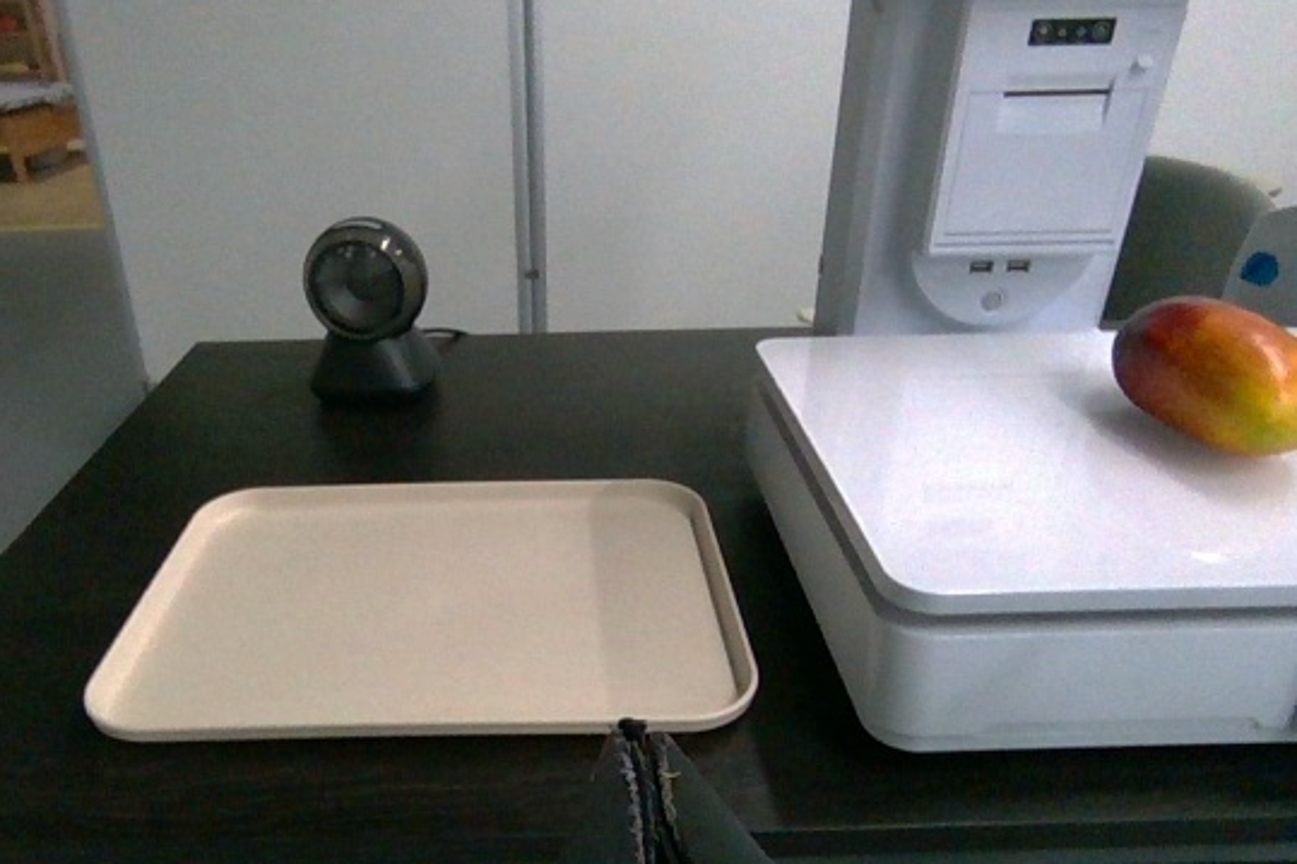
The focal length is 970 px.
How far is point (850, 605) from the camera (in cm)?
40.0
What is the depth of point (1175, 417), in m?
0.444
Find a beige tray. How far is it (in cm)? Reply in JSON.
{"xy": [535, 607], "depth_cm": 49.7}
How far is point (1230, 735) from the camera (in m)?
0.375
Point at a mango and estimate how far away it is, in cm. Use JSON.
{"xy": [1197, 362], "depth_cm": 42.9}
